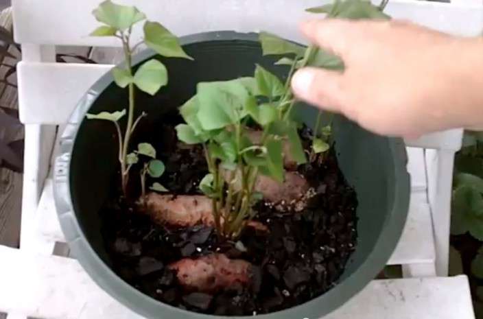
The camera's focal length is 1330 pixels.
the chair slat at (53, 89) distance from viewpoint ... 1.69 m.
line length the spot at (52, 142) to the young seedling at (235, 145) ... 0.45 m.
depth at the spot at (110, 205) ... 1.60 m.
